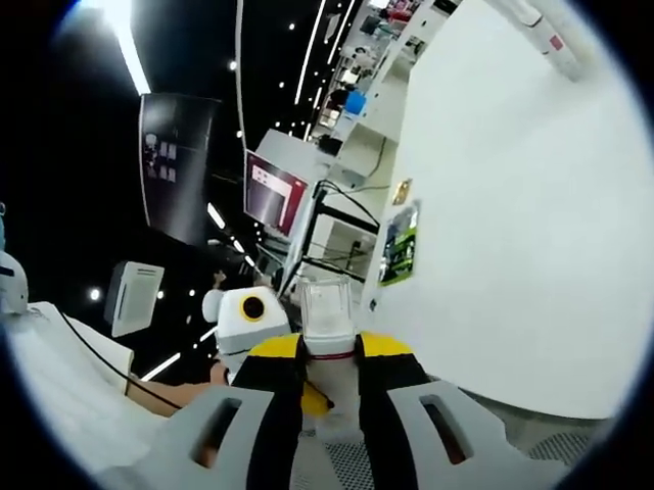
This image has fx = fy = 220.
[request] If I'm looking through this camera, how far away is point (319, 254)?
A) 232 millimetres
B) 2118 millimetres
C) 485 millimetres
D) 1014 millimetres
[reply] B
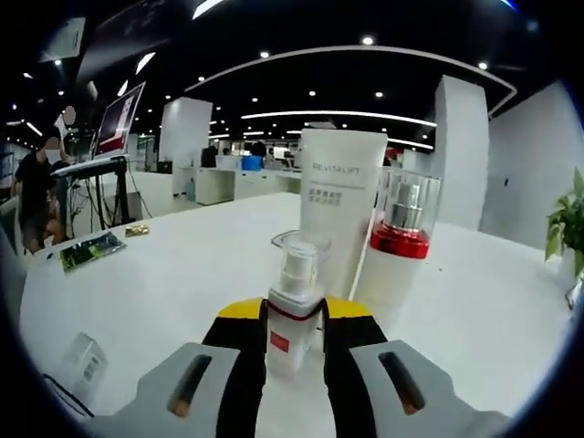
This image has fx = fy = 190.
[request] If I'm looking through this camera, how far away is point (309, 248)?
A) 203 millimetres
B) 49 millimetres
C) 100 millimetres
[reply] C
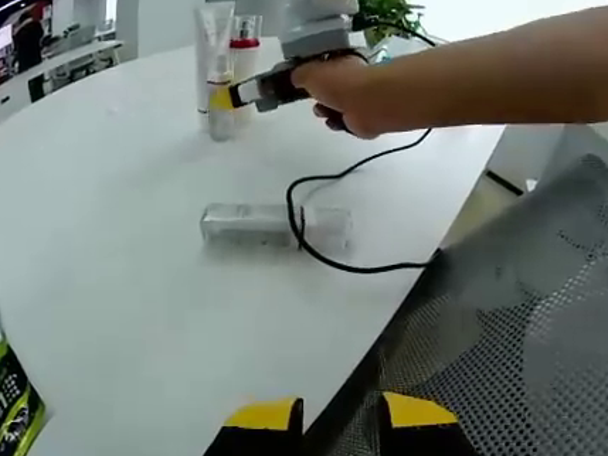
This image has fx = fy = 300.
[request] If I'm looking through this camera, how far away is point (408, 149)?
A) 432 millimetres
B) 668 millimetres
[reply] A
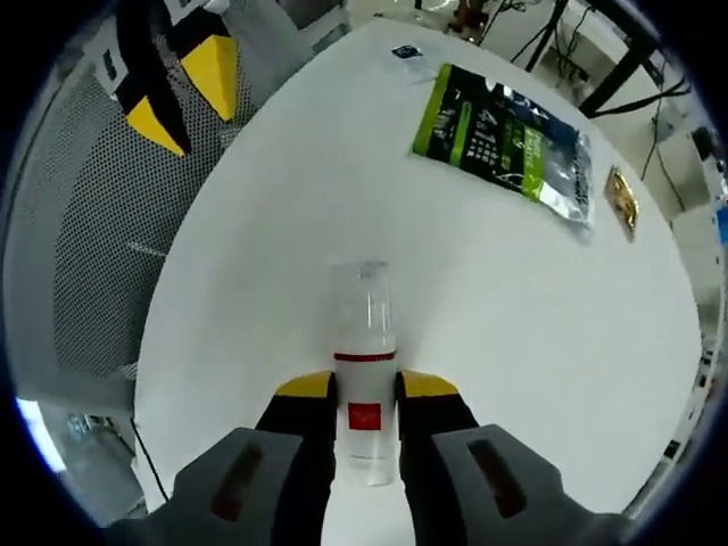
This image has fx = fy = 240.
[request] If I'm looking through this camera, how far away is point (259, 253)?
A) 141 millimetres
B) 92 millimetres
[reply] A
